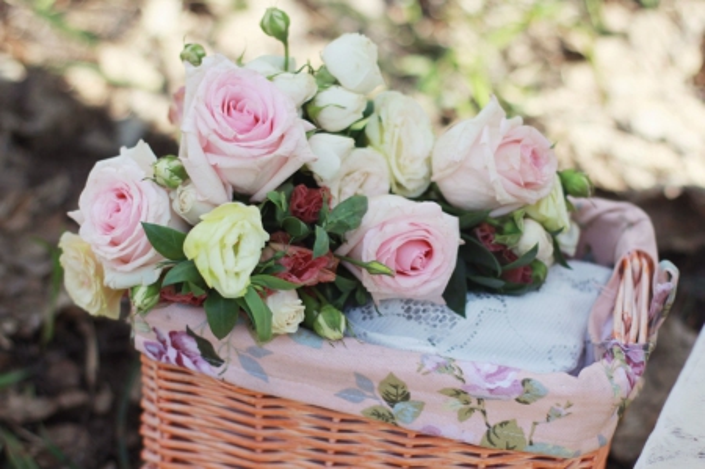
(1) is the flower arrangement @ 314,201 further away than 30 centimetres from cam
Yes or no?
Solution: Yes.
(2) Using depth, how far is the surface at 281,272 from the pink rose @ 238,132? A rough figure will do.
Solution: Looks like 9 centimetres.
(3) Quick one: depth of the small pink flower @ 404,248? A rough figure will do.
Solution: Looks like 75 centimetres.
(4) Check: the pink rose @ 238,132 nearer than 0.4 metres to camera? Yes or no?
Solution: No.
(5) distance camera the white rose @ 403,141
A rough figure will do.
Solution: I'd estimate 80 centimetres.
